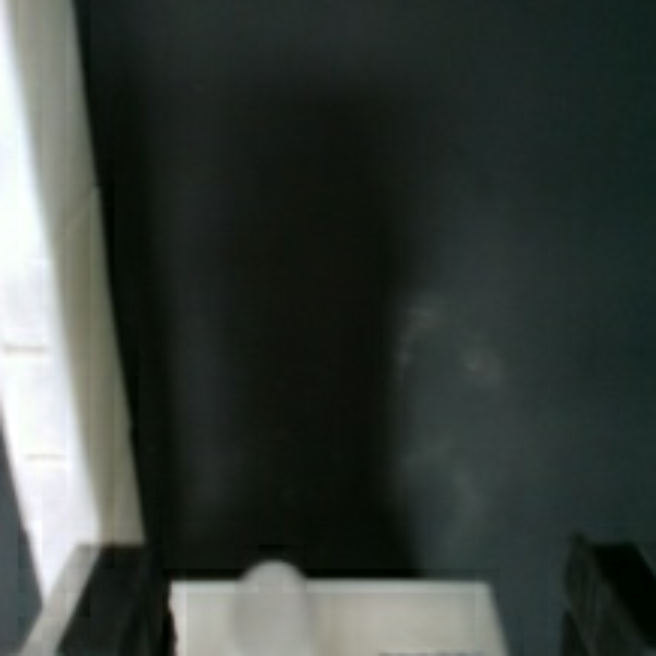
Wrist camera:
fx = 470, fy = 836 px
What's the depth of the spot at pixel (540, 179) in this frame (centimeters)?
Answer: 14.6 centimetres
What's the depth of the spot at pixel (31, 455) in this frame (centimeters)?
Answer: 13.4 centimetres
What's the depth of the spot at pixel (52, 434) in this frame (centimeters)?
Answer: 13.2 centimetres
